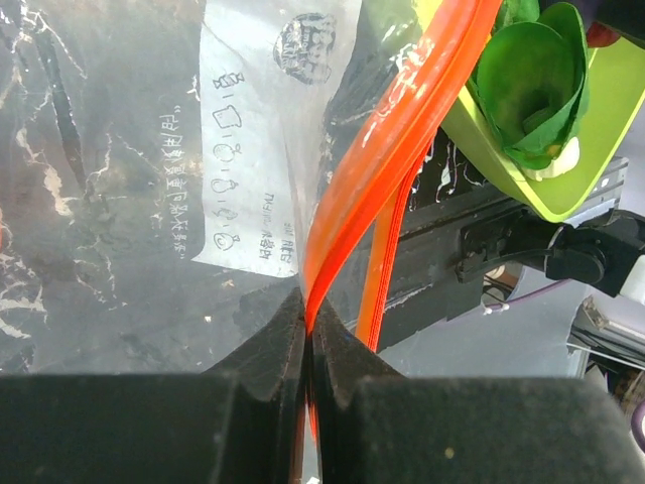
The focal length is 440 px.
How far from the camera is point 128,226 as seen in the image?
276 millimetres

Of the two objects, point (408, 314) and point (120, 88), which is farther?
point (408, 314)

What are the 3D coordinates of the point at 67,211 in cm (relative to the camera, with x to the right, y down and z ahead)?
(-15.1, -1.8, 25.2)

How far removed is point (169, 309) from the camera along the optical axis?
311 mm

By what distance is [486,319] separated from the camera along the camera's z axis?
1.913ft

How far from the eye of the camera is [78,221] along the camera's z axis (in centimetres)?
25.7

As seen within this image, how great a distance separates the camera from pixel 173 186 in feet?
0.936

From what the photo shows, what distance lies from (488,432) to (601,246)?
0.485 meters

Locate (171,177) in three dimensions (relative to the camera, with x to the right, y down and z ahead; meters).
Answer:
(-0.099, -0.042, 0.283)

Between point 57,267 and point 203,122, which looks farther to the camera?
point 203,122

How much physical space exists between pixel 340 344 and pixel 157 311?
0.245 m

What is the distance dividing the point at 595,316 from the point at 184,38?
800 mm

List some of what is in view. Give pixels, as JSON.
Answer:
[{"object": "red-orange zipper", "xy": [390, 131]}]

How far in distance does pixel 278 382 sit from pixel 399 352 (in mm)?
441

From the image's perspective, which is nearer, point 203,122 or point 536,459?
point 536,459

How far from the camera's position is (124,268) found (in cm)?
28.2

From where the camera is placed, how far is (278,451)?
0.181 feet

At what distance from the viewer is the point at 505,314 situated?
610mm
